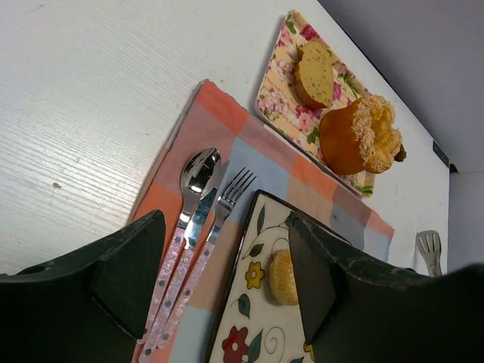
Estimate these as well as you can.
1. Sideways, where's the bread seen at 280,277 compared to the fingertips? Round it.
0.06 m right.
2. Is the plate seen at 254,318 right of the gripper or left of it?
Right.
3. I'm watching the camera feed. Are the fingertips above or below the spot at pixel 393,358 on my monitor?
Above.
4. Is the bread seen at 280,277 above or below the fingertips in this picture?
Below.
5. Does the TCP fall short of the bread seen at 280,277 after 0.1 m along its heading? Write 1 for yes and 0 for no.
0
